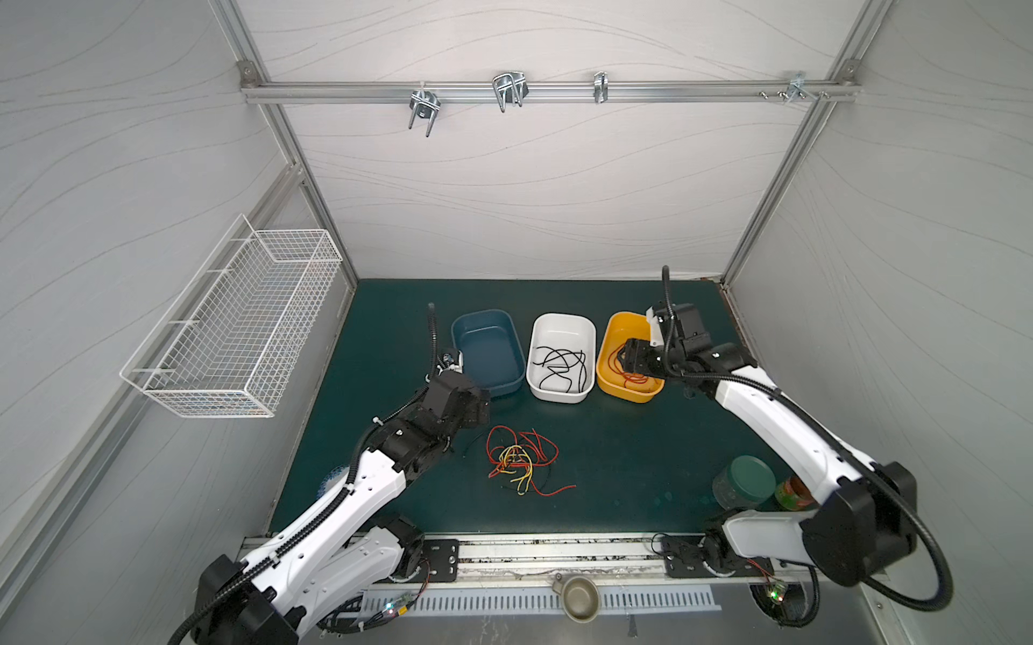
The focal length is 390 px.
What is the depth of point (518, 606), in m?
0.708
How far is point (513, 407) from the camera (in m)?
0.969
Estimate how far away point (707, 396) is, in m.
0.582
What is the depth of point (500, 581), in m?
0.732
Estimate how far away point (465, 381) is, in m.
0.619
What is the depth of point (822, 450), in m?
0.453
